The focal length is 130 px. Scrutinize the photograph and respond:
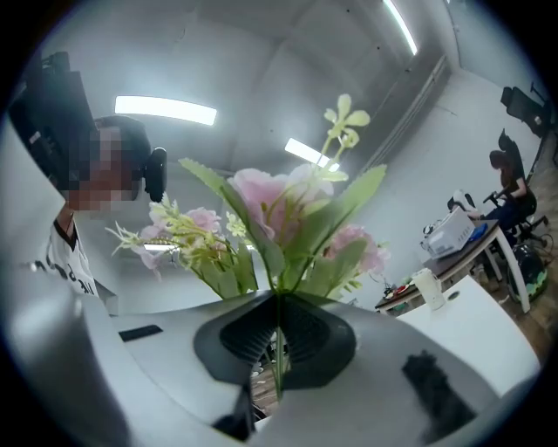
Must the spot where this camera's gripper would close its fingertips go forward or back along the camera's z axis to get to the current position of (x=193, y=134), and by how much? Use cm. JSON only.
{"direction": "forward", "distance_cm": 161.7}

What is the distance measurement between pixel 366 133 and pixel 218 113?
3.446 meters

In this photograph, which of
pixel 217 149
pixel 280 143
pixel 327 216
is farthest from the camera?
pixel 280 143

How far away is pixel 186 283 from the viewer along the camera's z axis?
308.2 cm

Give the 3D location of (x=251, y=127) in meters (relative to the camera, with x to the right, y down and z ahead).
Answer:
(-0.510, -1.717, 1.995)

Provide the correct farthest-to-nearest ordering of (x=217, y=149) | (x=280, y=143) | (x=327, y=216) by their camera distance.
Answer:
1. (x=280, y=143)
2. (x=217, y=149)
3. (x=327, y=216)

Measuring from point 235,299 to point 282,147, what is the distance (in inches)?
114.20

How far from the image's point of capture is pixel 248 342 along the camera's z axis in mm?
57

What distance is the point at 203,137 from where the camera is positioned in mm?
1818

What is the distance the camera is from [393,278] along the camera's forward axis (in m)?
2.219

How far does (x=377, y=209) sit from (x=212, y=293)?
4.976m

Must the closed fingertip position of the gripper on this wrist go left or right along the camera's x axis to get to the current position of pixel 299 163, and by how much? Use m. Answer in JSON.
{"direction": "right", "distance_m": 0.451}

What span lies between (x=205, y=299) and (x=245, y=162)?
3.723 m

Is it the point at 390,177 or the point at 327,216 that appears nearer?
the point at 327,216

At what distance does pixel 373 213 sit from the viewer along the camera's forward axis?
9.028 feet

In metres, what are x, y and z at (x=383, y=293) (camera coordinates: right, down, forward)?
(2.362, 1.604, 2.353)

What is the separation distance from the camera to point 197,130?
5.571ft

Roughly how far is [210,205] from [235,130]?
5.462ft

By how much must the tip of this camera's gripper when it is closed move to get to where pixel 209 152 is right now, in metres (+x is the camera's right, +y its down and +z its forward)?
(-1.265, -1.343, 1.926)

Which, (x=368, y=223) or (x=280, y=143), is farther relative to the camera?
(x=368, y=223)

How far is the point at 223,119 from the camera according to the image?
173.6 cm

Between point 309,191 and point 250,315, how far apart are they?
94 mm

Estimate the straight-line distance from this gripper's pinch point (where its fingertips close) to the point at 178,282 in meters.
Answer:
4.320

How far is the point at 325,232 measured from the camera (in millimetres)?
98

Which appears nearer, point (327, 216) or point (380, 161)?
point (327, 216)

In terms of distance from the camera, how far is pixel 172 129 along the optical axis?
1502 millimetres

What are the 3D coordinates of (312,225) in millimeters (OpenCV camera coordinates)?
(25, 1, 98)
